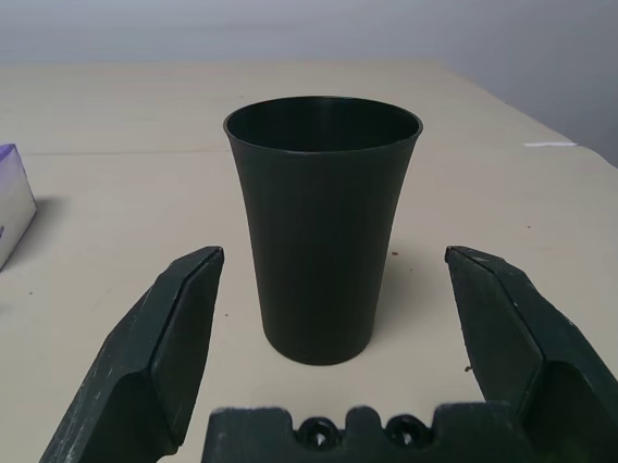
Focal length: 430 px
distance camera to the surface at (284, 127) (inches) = 8
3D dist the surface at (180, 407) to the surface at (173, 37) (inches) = 43
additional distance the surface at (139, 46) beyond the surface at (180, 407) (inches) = 37
